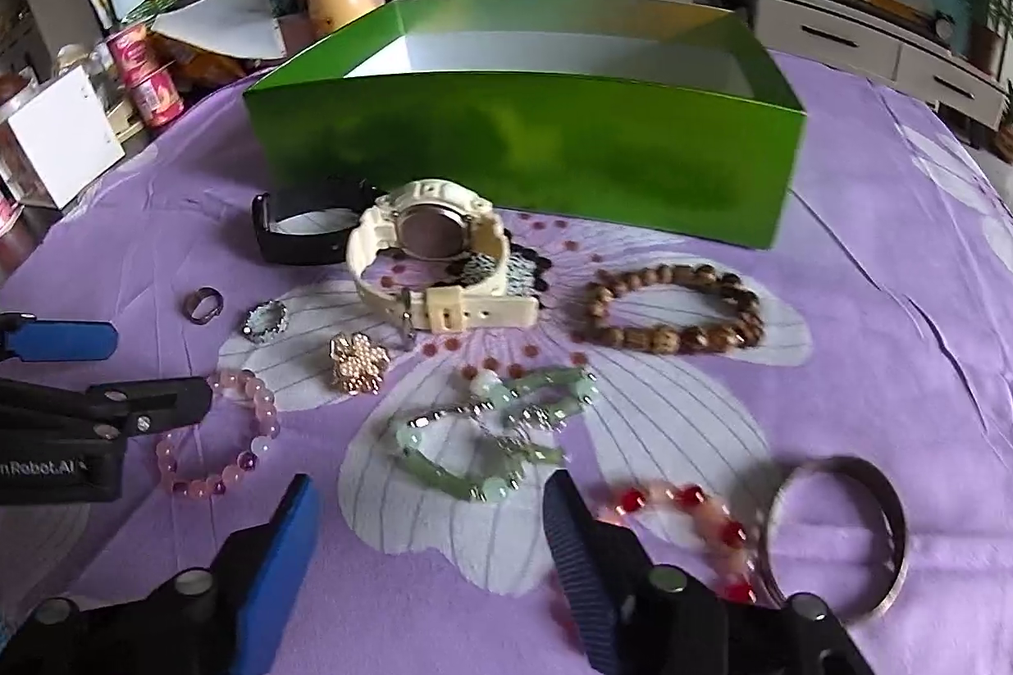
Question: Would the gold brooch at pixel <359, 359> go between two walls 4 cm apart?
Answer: yes

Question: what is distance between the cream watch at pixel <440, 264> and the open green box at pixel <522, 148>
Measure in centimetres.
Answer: 7 cm

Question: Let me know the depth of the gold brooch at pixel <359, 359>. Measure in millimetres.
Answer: 182 mm

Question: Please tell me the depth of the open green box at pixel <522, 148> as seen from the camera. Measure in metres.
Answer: 0.21 m

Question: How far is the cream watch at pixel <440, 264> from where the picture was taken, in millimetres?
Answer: 227 mm

